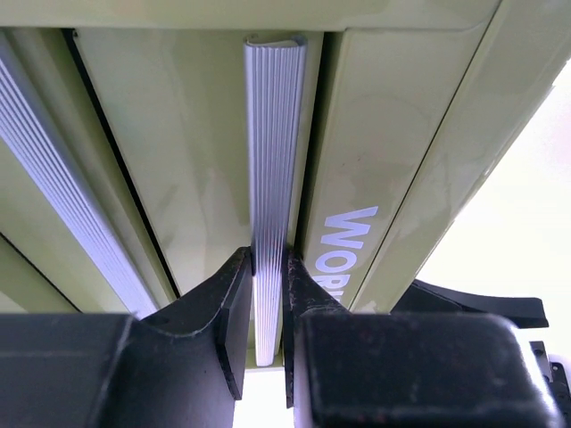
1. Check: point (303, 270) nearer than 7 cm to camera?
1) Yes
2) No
2
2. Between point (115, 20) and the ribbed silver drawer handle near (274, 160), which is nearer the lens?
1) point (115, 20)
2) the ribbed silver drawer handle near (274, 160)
1
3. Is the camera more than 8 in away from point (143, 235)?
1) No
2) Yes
1
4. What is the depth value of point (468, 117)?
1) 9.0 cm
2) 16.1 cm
1
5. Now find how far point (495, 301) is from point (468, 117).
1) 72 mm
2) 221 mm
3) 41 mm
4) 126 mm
2
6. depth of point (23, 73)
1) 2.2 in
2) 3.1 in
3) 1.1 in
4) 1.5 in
2
